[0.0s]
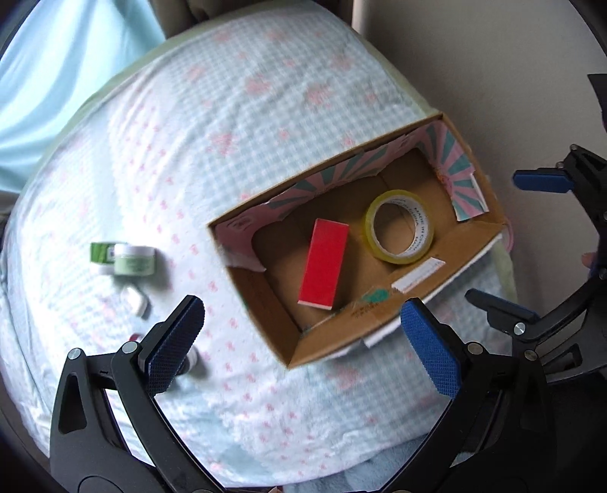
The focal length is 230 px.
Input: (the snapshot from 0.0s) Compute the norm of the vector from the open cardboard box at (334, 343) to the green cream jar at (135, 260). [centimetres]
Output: 28.7
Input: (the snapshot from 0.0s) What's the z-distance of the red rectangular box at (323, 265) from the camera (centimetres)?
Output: 27.3
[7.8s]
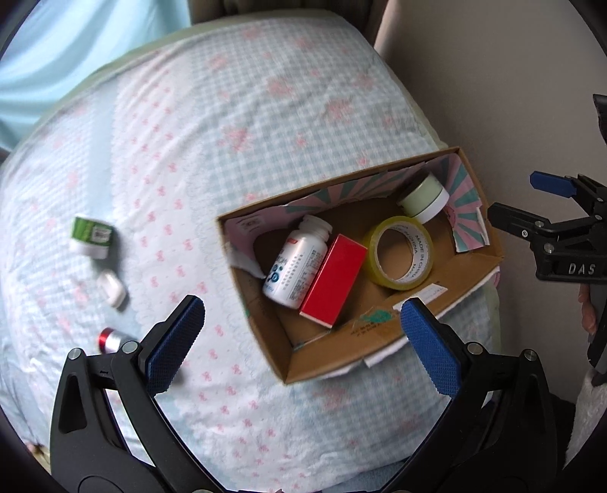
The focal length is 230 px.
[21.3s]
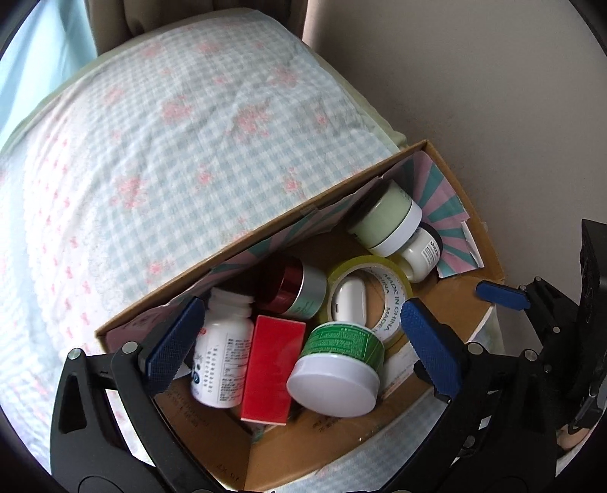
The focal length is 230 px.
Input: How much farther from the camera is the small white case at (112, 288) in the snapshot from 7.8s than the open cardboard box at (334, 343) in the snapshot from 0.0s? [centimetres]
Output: 3.8
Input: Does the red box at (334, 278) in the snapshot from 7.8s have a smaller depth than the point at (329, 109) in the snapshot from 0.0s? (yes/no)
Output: Yes.
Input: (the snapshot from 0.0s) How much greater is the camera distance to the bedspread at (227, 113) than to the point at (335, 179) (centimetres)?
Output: 6.3
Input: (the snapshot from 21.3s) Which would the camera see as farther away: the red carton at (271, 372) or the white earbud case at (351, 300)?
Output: white earbud case
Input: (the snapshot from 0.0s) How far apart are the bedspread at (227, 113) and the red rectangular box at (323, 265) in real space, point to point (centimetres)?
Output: 28.9
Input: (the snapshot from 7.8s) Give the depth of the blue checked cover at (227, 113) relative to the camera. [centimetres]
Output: 32.8
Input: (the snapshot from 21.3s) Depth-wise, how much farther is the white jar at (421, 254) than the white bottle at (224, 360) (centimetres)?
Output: 4.6
